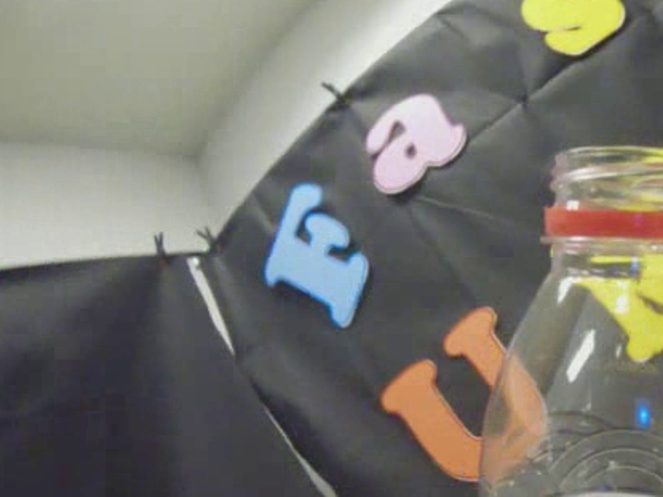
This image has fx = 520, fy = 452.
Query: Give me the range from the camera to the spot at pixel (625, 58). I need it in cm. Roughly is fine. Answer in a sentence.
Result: The spot at pixel (625, 58) sits about 84 cm away.
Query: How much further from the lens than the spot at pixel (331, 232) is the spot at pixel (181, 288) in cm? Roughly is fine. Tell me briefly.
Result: Roughly 24 cm farther from the camera.
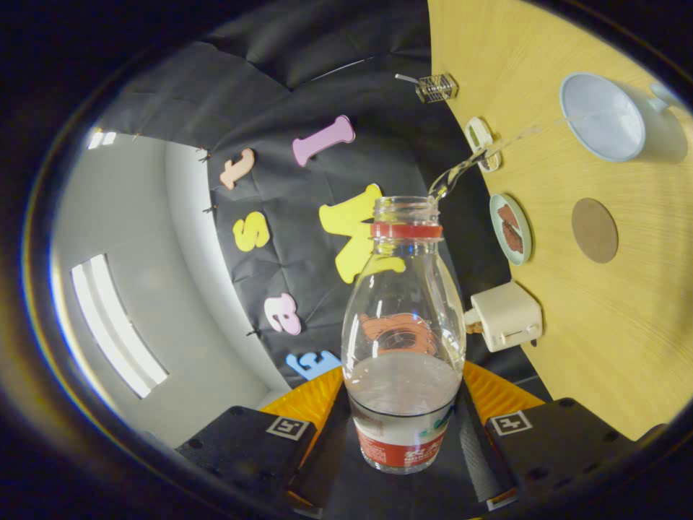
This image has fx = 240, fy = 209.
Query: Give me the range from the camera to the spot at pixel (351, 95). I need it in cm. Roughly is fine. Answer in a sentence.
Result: The spot at pixel (351, 95) sits about 78 cm away.
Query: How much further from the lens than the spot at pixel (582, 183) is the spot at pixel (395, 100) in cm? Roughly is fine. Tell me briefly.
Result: Roughly 54 cm farther from the camera.
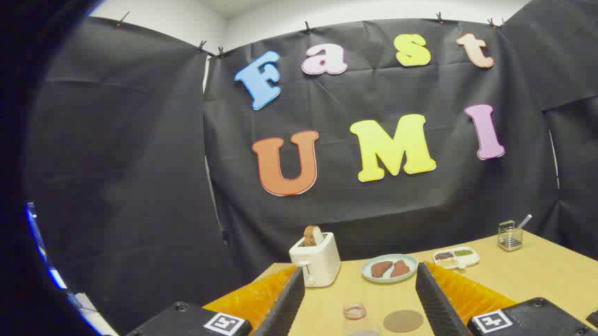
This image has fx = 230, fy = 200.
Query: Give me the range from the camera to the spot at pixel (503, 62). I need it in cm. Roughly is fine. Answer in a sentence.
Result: The spot at pixel (503, 62) sits about 77 cm away.
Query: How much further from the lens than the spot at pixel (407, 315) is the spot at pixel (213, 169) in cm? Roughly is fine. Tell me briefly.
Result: Roughly 73 cm farther from the camera.
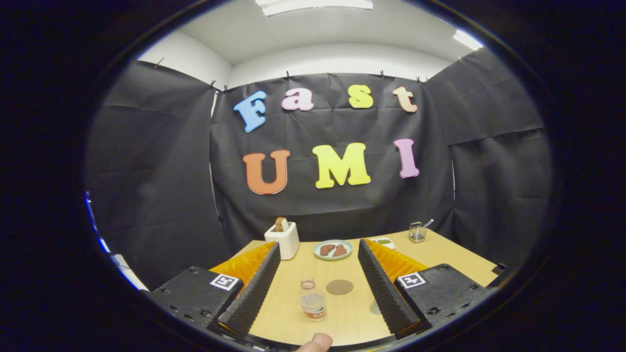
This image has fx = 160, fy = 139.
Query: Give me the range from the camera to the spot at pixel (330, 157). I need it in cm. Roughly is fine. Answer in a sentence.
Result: The spot at pixel (330, 157) sits about 99 cm away.
